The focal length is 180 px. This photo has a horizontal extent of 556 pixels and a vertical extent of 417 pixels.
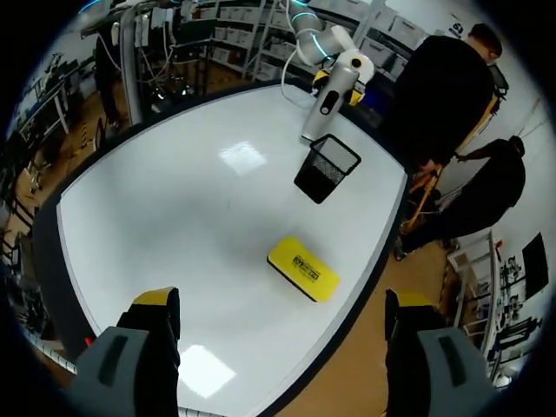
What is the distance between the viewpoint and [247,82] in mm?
2104

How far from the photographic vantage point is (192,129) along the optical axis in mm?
362

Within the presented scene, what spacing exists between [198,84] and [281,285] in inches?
82.97

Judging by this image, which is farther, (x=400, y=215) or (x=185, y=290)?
(x=400, y=215)

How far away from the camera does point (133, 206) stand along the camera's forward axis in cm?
24.3

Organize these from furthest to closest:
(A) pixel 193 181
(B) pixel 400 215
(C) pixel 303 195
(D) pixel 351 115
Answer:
(D) pixel 351 115, (B) pixel 400 215, (C) pixel 303 195, (A) pixel 193 181

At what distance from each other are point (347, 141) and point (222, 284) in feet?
1.646

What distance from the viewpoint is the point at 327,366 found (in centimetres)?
81.5

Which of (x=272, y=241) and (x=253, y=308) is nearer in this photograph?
(x=253, y=308)

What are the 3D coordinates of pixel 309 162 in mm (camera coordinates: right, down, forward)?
(46, -86, 303)

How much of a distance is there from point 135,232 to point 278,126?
406 mm

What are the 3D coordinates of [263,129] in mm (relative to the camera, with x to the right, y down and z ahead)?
(-47, -207, 419)

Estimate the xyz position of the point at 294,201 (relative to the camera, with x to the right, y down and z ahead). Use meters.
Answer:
(0.021, -0.021, 0.337)

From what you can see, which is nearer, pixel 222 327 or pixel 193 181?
pixel 222 327

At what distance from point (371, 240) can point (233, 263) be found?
27.0cm

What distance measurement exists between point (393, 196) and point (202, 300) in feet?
1.629

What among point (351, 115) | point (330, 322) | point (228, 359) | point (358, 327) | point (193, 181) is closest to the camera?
point (228, 359)

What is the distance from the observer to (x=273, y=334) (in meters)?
0.218

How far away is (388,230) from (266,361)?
36.3cm

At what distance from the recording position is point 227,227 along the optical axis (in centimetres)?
27.9

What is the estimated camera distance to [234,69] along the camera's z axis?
2.309 m

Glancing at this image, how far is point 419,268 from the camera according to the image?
1.359 m

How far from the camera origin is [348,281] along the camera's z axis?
288mm
